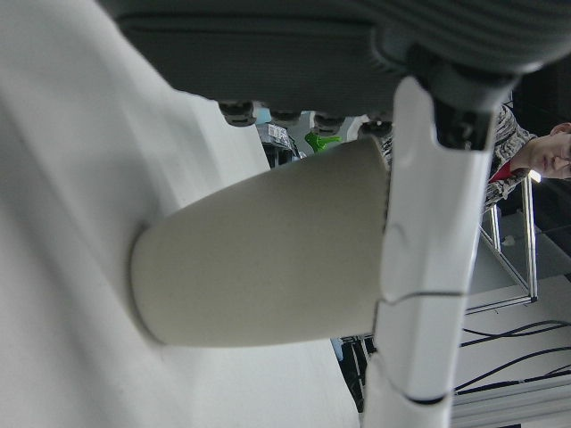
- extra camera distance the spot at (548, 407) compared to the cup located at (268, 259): 51.8 centimetres
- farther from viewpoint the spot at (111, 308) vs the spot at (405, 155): the spot at (111, 308)
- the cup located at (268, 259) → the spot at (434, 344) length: 6.4 centimetres
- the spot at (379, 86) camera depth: 9.7 centimetres
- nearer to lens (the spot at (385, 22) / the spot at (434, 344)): the spot at (385, 22)
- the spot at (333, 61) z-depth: 8.9 centimetres
